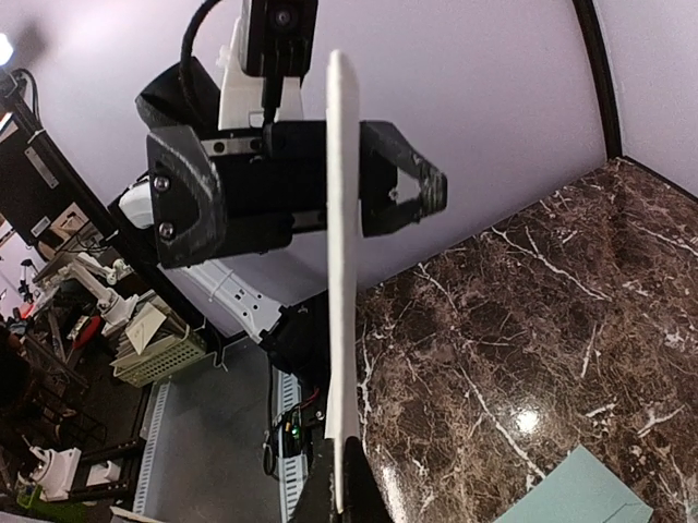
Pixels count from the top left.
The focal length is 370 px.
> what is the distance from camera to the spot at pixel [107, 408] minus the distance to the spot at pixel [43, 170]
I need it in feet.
Roughly 5.5 ft.
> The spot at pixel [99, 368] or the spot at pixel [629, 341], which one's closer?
The spot at pixel [629, 341].
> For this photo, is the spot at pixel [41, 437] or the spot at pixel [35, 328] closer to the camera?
The spot at pixel [41, 437].
